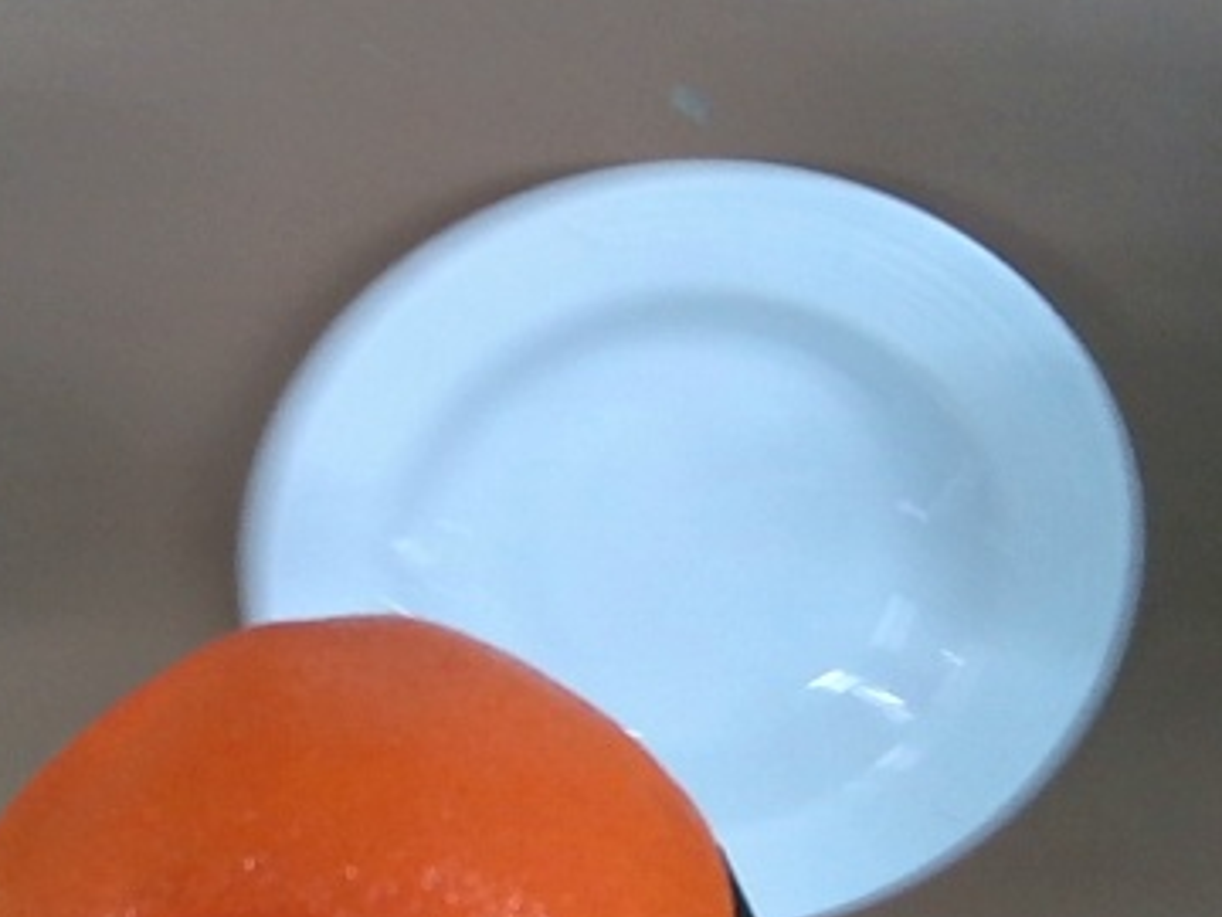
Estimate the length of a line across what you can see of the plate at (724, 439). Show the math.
Real size ≈ 21.9 cm
Opposite edges: (370, 287), (1090, 712)
Size in pixels = √((1090 - 370)² + (712 - 287)²) = 836 px
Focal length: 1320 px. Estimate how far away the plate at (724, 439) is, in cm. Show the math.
Distance = focal length × real size / size in pixels = 1320 × 21.9 / 836 = 34.6 cm
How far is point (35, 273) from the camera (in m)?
0.338
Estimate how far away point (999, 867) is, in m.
0.401
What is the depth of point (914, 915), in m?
0.409
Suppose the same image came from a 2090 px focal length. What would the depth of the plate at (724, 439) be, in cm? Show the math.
Distance = focal length × real size / size in pixels = 2090 × 21.9 / 836 = 54.8 cm
